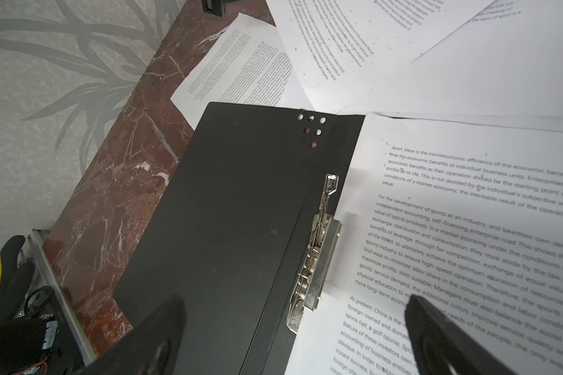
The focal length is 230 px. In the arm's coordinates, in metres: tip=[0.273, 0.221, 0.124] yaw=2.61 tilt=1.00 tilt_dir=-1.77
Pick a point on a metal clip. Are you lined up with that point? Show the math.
Metal clip: pixel (326, 226)
Where the gripper would land if lowered vertically: (352, 299)
Gap right in the image ≈ -0.012 m
Gap up in the image ≈ 0.054 m
Image right, in the arm's axes = (cos(yaw), sin(yaw)) = (cos(2.61), sin(2.61)) = (-0.862, 0.507)
Image up, in the arm's axes = (-sin(yaw), cos(yaw)) = (-0.507, -0.862)
Move = gap right * image right + gap up * image up = -0.012 * (-0.862, 0.507) + 0.054 * (-0.507, -0.862) = (-0.017, -0.053) m
New position = tip + move = (0.273, 0.221) + (-0.017, -0.053) = (0.256, 0.168) m
Length of the move = sqrt((-0.017)^2 + (-0.053)^2) = 0.056 m
Lined up (within 0.02 m)? 0.056 >= 0.02, so no
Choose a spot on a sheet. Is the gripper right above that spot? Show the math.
Sheet: pixel (477, 214)
Where the gripper would land if lowered vertically: (352, 299)
Gap right in the image ≈ 0.099 m
Gap up in the image ≈ 0.052 m
Image right, in the arm's axes = (cos(yaw), sin(yaw)) = (cos(2.61), sin(2.61)) = (-0.862, 0.507)
Image up, in the arm's axes = (-sin(yaw), cos(yaw)) = (-0.507, -0.862)
Move = gap right * image right + gap up * image up = 0.099 * (-0.862, 0.507) + 0.052 * (-0.507, -0.862) = (-0.112, 0.005) m
New position = tip + move = (0.273, 0.221) + (-0.112, 0.005) = (0.161, 0.226) m
Length of the move = sqrt((-0.112)^2 + 0.005^2) = 0.112 m
Lined up (within 0.02 m)? 0.112 >= 0.02, so no
